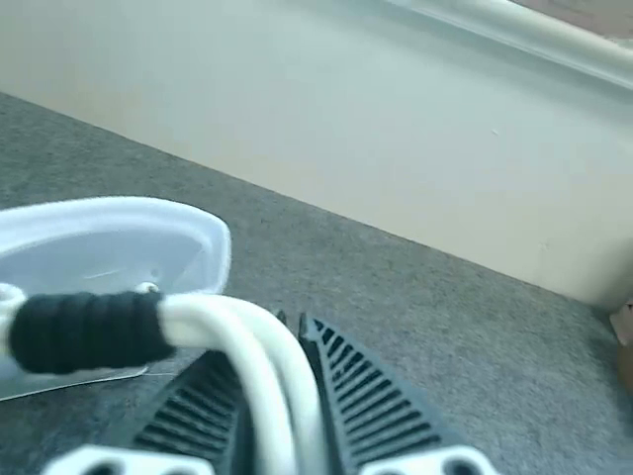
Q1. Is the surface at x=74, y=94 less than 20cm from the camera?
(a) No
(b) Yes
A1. a

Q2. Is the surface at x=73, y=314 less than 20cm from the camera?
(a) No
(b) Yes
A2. b

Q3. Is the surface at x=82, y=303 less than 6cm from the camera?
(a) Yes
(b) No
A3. b

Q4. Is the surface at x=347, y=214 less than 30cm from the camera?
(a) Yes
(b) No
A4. b

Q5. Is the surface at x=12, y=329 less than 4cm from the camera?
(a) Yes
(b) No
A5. b

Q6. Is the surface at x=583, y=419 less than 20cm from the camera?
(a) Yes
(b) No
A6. b

